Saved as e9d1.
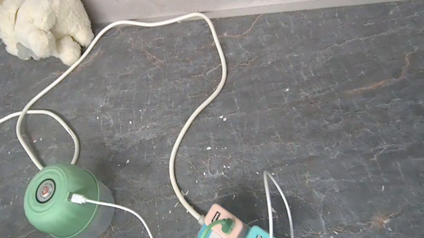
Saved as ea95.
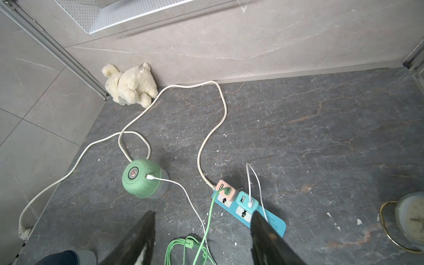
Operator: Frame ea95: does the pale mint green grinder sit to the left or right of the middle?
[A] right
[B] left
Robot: B
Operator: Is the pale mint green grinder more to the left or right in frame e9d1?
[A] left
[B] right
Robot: A
